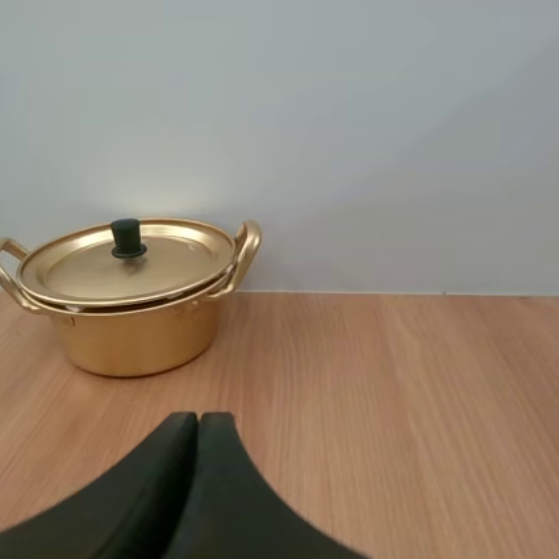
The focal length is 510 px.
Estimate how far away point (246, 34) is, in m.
0.400
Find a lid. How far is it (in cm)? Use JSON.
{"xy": [125, 262], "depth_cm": 40.0}
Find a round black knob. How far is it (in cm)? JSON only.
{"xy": [125, 229], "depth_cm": 39.5}
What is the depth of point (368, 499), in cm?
28.2
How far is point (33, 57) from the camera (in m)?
0.422
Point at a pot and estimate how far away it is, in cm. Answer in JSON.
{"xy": [132, 292], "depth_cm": 35.2}
